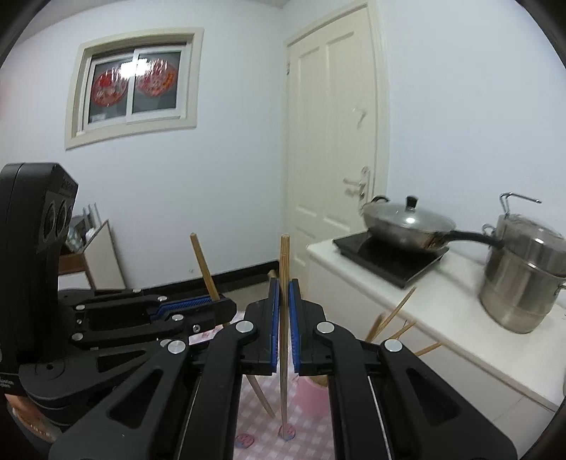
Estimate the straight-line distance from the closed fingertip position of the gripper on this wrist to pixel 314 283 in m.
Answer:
0.59

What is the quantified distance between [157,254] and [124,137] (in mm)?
902

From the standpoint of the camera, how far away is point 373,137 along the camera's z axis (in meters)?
0.92

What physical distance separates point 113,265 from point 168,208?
576mm

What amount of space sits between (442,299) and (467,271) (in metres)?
0.24

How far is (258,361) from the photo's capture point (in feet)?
0.21

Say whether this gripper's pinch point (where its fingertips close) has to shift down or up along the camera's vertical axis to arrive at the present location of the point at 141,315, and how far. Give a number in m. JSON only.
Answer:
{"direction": "down", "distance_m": 0.021}

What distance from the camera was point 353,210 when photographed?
113.3cm

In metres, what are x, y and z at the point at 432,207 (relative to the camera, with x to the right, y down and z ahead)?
(0.606, -0.092, 0.727)

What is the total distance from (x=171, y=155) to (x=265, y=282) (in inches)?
49.97

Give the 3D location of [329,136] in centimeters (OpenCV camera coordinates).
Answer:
(27.9, -55.0, 118.2)

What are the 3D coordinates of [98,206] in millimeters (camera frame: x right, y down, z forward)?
(-1295, -168, 1135)

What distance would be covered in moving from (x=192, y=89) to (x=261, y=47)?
2.188ft

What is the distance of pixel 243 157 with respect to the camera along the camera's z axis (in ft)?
5.11

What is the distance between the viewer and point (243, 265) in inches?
72.55

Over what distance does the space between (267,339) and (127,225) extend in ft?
5.38

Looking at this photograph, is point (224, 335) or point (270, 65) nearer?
point (224, 335)

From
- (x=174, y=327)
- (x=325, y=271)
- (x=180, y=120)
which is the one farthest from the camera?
(x=180, y=120)

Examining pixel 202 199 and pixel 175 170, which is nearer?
pixel 175 170

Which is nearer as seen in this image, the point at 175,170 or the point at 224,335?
the point at 224,335

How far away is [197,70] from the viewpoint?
117.0 cm

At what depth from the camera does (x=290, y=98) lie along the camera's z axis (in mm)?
1427

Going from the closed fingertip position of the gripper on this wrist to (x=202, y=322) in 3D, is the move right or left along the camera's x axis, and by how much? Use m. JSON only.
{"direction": "left", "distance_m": 0.048}

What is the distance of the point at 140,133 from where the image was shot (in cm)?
115.7

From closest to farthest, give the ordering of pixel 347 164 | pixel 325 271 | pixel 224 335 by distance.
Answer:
pixel 224 335 < pixel 325 271 < pixel 347 164

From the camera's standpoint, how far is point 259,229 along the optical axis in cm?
180.9

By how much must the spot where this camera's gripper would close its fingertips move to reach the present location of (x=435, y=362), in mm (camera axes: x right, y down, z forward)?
(326, 244, 185)
